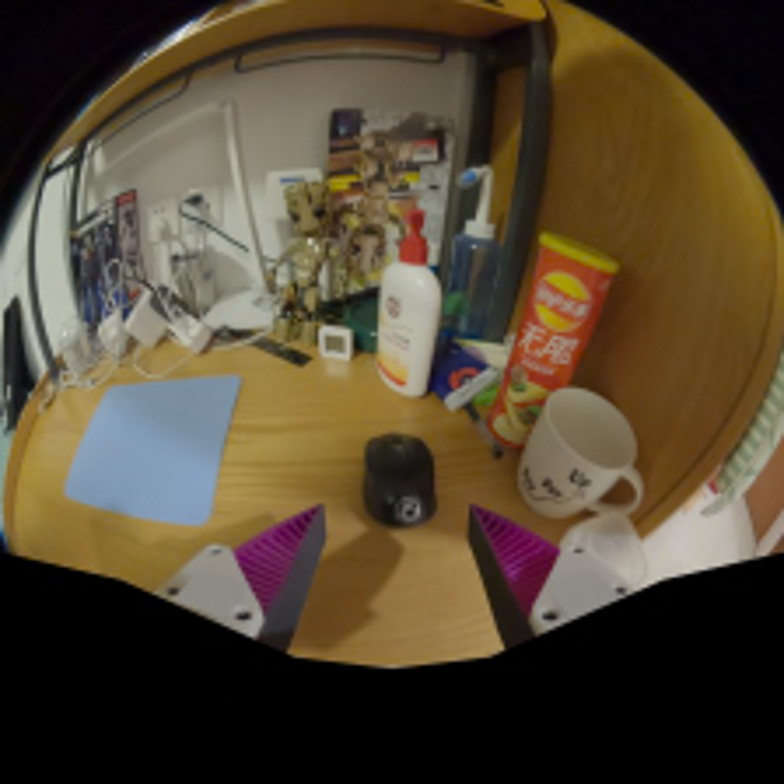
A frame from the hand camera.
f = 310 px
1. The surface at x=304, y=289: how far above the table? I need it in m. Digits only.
0.074
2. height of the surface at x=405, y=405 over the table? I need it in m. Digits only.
0.000
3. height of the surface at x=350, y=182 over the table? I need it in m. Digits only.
0.228
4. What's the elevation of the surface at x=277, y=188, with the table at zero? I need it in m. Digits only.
0.225
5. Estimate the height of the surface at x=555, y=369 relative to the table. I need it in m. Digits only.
0.109
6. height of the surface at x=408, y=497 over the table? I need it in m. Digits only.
0.036
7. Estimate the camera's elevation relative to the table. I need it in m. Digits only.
0.237
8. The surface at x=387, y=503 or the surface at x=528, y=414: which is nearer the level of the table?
surface at x=387, y=503
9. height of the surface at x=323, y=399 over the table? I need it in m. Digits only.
0.000
